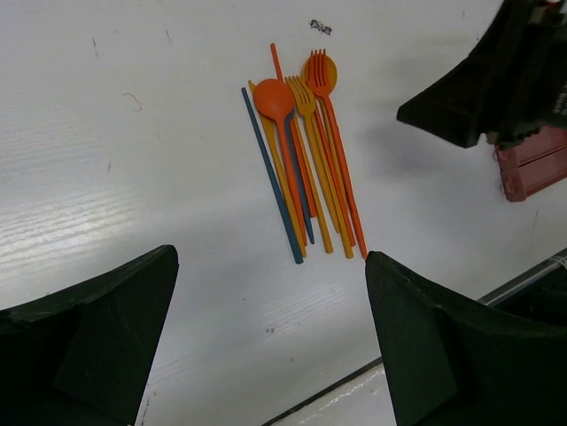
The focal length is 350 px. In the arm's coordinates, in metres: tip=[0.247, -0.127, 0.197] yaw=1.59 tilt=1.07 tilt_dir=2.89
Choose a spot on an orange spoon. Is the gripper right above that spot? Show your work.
Orange spoon: at (275, 101)
Going straight down, the gripper lands at: (187, 256)
Gap right in the picture ≈ 0.075 m
Gap up in the picture ≈ 0.154 m
Picture right, in the arm's axes = (cos(yaw), sin(yaw)) = (cos(1.59), sin(1.59)) = (-0.019, 1.000)
Picture up, in the arm's axes = (-sin(yaw), cos(yaw)) = (-1.000, -0.019)
Move = gap right × picture right + gap up × picture up = 0.075 × (-0.019, 1.000) + 0.154 × (-1.000, -0.019) = (-0.155, 0.072) m
New position = tip + move = (0.247, -0.127) + (-0.155, 0.072) = (0.092, -0.055) m
Distance to move = √((-0.155)² + 0.072²) = 0.171 m
Lined up (within 0.02 m)? 0.171 ≥ 0.02, so no
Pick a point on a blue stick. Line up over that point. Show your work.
Blue stick: at (282, 208)
Going straight down, the gripper lands at: (187, 256)
Gap right in the picture ≈ 0.092 m
Gap up in the picture ≈ 0.050 m
Picture right, in the arm's axes = (cos(yaw), sin(yaw)) = (cos(1.59), sin(1.59)) = (-0.019, 1.000)
Picture up, in the arm's axes = (-sin(yaw), cos(yaw)) = (-1.000, -0.019)
Move = gap right × picture right + gap up × picture up = 0.092 × (-0.019, 1.000) + 0.050 × (-1.000, -0.019) = (-0.052, 0.091) m
New position = tip + move = (0.247, -0.127) + (-0.052, 0.091) = (0.195, -0.036) m
Distance to move = √((-0.052)² + 0.091²) = 0.105 m
Already lined up (within 0.02 m)? 0.105 ≥ 0.02, so no
